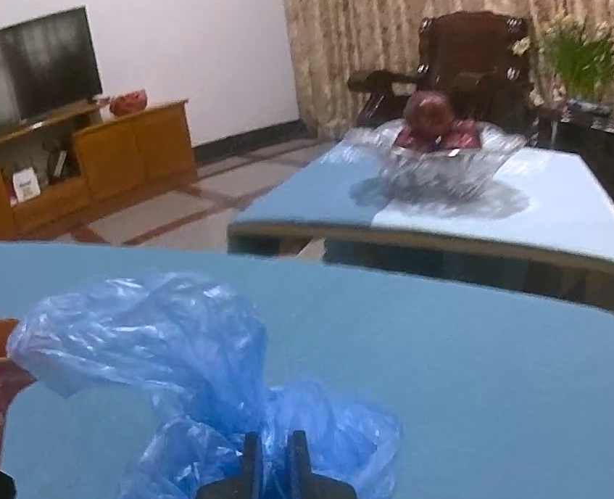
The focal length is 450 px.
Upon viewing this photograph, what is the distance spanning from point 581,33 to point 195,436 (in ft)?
7.147

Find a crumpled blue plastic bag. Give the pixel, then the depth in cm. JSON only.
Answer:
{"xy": [201, 359], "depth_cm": 13.5}

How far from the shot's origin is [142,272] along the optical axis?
515 millimetres

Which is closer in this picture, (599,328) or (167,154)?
(599,328)

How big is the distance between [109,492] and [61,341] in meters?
0.159

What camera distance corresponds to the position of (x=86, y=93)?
2.512 meters

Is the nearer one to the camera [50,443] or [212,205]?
[50,443]

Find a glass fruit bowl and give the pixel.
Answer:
[440,163]

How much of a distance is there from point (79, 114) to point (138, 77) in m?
0.548

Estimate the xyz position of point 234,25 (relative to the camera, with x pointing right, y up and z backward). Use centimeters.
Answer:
(-55.4, 189.0, -334.7)

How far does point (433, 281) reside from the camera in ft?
1.375

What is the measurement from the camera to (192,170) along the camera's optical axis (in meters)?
3.002

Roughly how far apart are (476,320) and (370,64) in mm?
3245

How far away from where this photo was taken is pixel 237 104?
3.561 metres

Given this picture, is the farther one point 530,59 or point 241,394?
point 530,59

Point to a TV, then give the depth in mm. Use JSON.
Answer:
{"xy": [12, 80], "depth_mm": 2159}

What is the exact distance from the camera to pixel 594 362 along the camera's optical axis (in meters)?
0.288

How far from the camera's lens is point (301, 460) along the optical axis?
0.102m

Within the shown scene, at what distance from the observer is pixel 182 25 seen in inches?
119.28

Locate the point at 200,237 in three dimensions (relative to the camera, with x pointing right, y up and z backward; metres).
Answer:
(-0.484, 0.061, -2.001)
